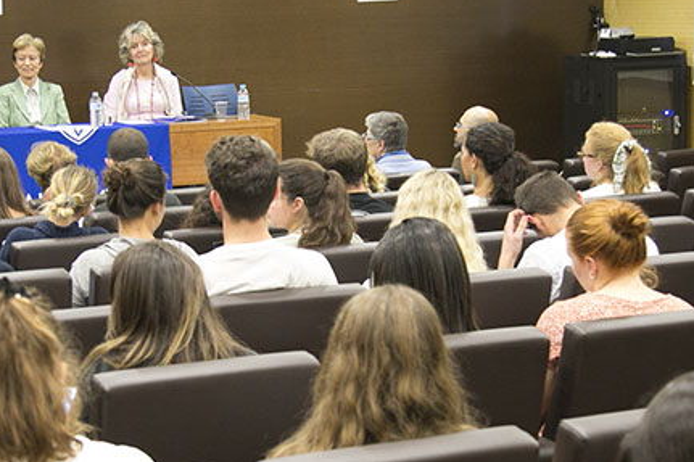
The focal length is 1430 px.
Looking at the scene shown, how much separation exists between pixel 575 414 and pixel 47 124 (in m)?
6.89

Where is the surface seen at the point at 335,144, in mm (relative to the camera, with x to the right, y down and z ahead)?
(-49, -369, 6111)

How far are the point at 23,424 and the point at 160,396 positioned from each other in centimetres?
62

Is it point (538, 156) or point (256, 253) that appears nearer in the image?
point (256, 253)

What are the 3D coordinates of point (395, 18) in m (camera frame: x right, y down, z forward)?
(0.40, -1.79, 12.19)

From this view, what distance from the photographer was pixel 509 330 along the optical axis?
3574 mm

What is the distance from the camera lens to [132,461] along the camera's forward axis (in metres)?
2.62

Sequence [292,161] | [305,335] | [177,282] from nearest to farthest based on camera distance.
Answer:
1. [177,282]
2. [305,335]
3. [292,161]

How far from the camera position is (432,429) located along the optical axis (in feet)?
9.00

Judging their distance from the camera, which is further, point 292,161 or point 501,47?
point 501,47

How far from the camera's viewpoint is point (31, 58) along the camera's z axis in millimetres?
9711

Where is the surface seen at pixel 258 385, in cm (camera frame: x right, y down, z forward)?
(-20, 35, 318)

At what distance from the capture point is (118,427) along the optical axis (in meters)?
3.05

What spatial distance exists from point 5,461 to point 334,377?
2.17 ft

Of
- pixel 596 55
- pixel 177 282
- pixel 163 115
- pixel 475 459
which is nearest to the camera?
pixel 475 459

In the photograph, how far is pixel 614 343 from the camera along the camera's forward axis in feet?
11.9

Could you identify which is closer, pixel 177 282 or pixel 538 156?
pixel 177 282

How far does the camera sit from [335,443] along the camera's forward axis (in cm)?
276

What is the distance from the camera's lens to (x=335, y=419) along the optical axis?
2.76m

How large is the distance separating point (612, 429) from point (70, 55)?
8.82m

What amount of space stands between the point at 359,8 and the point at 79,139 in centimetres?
374

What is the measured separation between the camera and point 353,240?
515 centimetres

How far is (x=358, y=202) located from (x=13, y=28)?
5.40 metres
